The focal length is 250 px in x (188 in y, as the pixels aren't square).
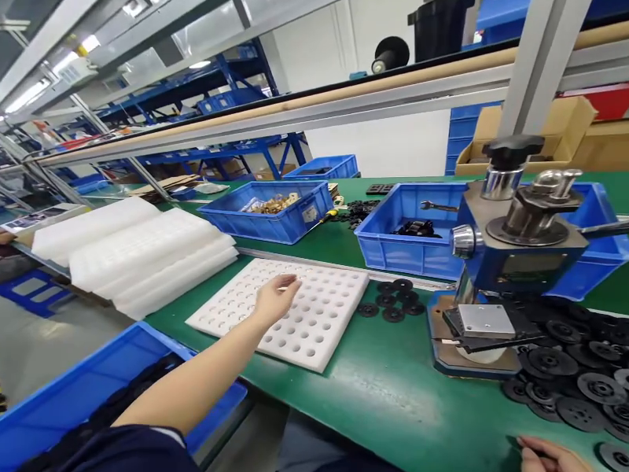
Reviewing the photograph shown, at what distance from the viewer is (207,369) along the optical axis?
0.33 meters

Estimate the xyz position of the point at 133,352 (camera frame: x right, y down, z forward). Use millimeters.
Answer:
(-427, 366, 567)

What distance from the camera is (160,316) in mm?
628

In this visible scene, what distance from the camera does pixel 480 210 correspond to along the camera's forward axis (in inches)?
9.25

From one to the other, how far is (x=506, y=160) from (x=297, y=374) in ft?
1.63

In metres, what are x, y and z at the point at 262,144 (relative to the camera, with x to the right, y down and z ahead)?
(-0.409, -0.953, 2.113)

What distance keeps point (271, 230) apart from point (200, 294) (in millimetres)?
323

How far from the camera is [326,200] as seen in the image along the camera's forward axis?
35.59 inches

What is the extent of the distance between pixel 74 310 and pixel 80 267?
130.3cm

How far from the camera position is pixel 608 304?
77.6 centimetres

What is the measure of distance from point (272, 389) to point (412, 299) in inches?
13.66

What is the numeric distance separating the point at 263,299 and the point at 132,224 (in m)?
0.50

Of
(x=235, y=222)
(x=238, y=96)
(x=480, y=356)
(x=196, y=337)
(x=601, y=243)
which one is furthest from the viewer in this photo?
(x=238, y=96)

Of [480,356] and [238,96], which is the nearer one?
[480,356]

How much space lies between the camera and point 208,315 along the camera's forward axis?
55.3 cm

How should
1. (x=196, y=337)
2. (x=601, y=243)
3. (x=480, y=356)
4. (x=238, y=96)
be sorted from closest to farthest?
(x=480, y=356), (x=601, y=243), (x=196, y=337), (x=238, y=96)

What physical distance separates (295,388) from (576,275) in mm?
525

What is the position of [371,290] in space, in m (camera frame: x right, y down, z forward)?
(0.131, 0.164, 0.542)

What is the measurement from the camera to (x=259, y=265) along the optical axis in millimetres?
678

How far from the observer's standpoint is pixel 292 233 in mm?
798

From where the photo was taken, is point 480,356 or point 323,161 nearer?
point 480,356

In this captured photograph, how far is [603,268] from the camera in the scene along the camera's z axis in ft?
1.12
